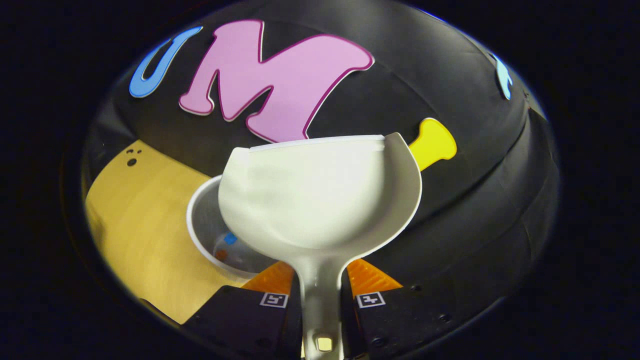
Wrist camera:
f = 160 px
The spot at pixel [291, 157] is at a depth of eighteen centimetres.
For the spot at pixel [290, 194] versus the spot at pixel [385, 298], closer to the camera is the spot at pixel [385, 298].
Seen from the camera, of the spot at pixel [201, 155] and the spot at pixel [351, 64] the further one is the spot at pixel [201, 155].
